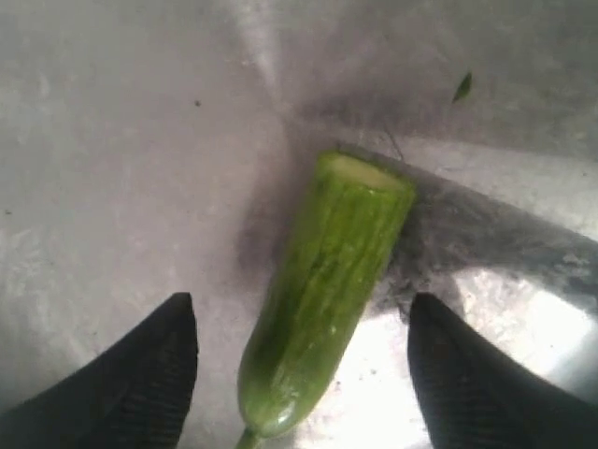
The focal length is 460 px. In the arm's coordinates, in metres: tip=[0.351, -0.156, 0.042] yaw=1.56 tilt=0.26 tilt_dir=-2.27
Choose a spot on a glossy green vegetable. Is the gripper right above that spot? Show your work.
Glossy green vegetable: pixel (322, 299)
Spot straight below the gripper: (303, 326)
Error right in the picture ≈ 0.006 m
Error up in the picture ≈ 0.011 m
Picture right, in the arm's axes = (cos(yaw), sin(yaw)) = (cos(1.56), sin(1.56)) = (0.011, 1.000)
Picture up, in the arm's axes = (-sin(yaw), cos(yaw)) = (-1.000, 0.011)
Move = error right × picture right + error up × picture up = 0.006 × (0.011, 1.000) + 0.011 × (-1.000, 0.011) = (-0.011, 0.006) m
Goal = tip + move = (0.351, -0.156) + (-0.011, 0.006) = (0.340, -0.150) m
Distance to move = √((-0.011)² + 0.006²) = 0.013 m
Lined up (within 0.02 m)? 0.013 < 0.02, so yes
